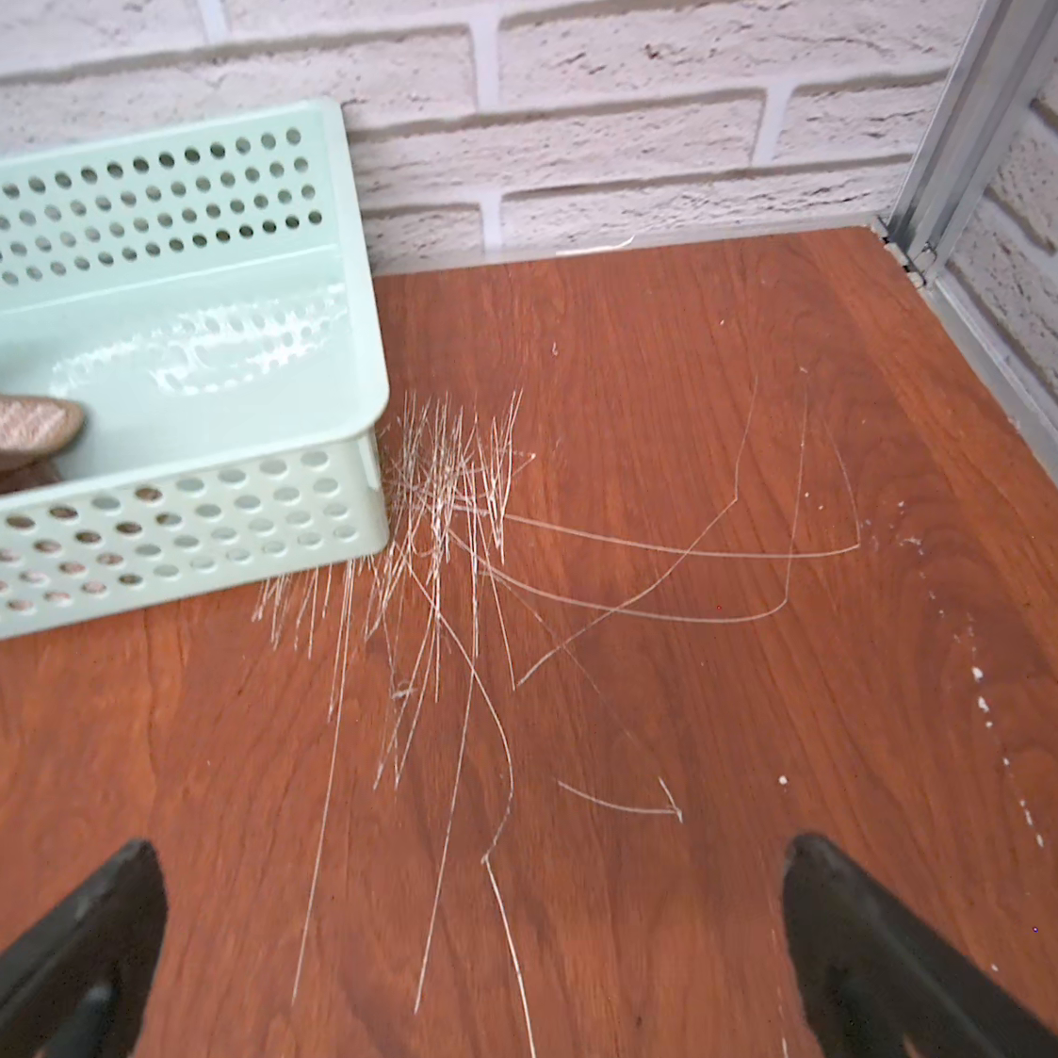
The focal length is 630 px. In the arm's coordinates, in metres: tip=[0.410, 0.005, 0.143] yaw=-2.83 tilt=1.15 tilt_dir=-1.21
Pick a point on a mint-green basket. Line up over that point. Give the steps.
Mint-green basket: pixel (143, 276)
Going straight down, the gripper lands at: (531, 979)
Offset right in the image: about -0.233 m
Offset up in the image: about 0.343 m
Image right, in the arm's axes = (cos(yaw), sin(yaw)) = (cos(-2.83), sin(-2.83)) = (-0.952, -0.307)
Image up, in the arm's axes = (-sin(yaw), cos(yaw)) = (0.307, -0.952)
Move = offset right * image right + offset up * image up = -0.233 * (-0.952, -0.307) + 0.343 * (0.307, -0.952) = (0.327, -0.255) m
Goal = tip + move = (0.410, 0.005) + (0.327, -0.255) = (0.737, -0.250) m
Length of the move = sqrt(0.327^2 + (-0.255)^2) = 0.415 m
Lined up before moving (within 0.02 m)? 0.415 >= 0.02, so no
